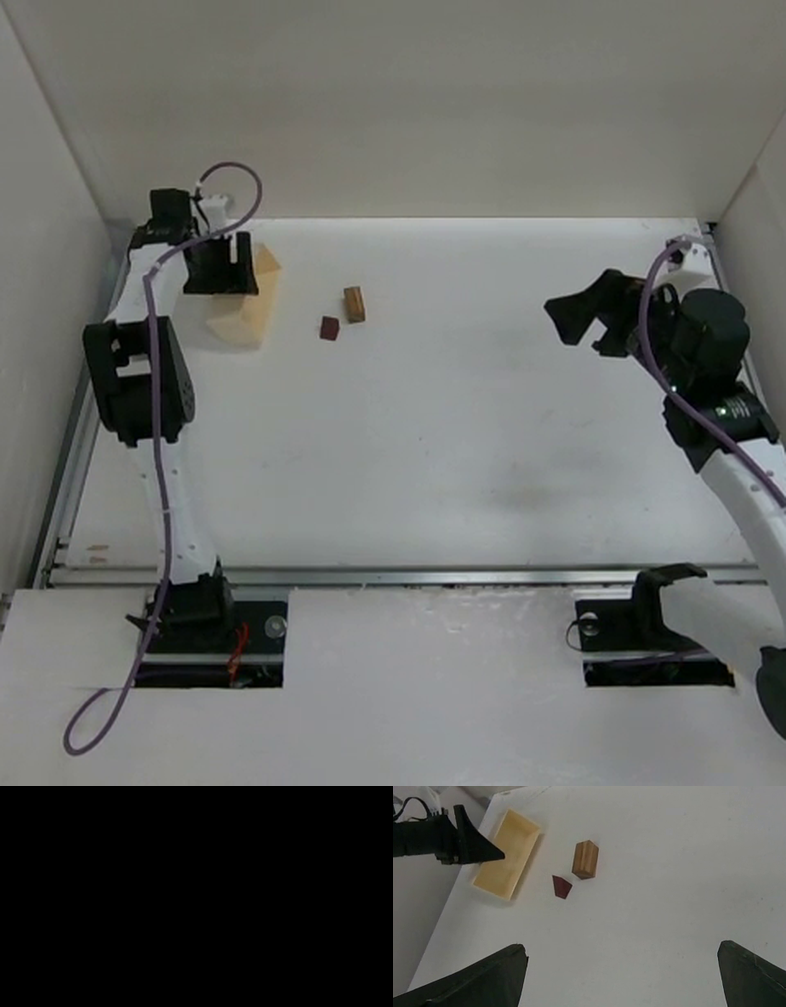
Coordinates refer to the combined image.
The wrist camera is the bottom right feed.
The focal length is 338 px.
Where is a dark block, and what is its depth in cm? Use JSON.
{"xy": [561, 887], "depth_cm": 59.1}
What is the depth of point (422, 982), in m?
0.71
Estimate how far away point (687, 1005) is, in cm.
40.8
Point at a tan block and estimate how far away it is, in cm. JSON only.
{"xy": [585, 860], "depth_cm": 56.3}
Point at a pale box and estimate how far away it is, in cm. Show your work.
Position in the image: (506, 854)
Opposite edges: (489, 893), (526, 817)
Size in pixels = sqrt((526 - 489)^2 + (893 - 817)^2) = 85 px
Actual size ≈ 16.5 cm
Distance from the camera = focal length * actual size / size in pixels = 338 * 16.5 / 85 = 65.6 cm
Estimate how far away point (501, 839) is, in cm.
65.4
